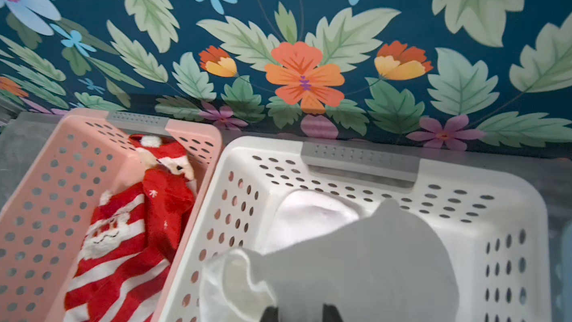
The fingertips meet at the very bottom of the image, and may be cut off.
I need to move sideways to line up with the white basket at x=499, y=266, and the move is 13.7 centimetres to the right.
The white basket at x=499, y=266 lies ahead of the gripper tips, along the gripper axis, by 7.2 centimetres.
